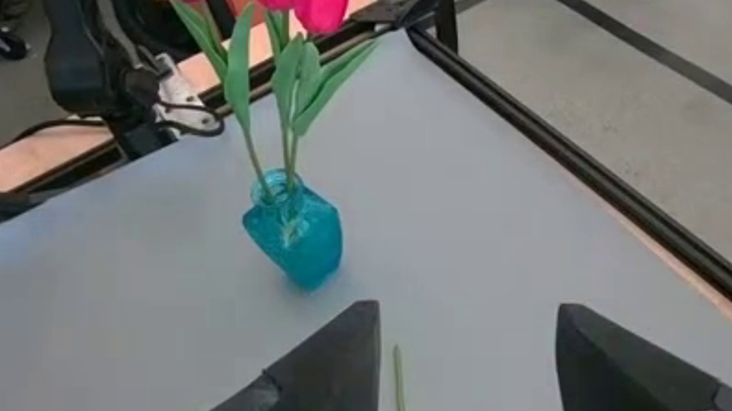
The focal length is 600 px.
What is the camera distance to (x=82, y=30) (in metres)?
0.631

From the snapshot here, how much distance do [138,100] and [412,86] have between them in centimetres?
32.5

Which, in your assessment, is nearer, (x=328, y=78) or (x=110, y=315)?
(x=328, y=78)

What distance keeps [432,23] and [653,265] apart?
1.527 ft

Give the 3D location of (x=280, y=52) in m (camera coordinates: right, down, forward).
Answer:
(-0.057, -0.105, 0.420)

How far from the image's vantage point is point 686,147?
1.678m

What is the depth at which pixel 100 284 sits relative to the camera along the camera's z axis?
2.148 ft

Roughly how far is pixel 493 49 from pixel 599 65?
0.370 metres

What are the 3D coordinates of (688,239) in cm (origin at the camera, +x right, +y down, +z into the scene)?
(30.9, 3.3, 54.7)

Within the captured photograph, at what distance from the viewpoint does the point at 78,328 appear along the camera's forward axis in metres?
0.626

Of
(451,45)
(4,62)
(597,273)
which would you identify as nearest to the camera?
(597,273)

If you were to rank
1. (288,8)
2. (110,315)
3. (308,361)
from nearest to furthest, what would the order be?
(308,361) < (288,8) < (110,315)

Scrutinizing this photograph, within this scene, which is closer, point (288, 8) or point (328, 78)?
point (288, 8)

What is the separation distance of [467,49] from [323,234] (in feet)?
5.687

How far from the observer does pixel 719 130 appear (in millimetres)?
1696

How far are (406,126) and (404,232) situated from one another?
0.515 feet

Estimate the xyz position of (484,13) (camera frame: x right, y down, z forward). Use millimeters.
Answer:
(453, -726, 2257)

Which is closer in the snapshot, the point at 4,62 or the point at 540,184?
the point at 540,184

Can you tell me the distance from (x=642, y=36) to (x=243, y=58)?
195.6 centimetres

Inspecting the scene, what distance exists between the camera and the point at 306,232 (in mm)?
538

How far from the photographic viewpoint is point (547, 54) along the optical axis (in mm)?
2043

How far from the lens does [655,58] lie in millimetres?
1935

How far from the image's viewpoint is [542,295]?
0.555 metres
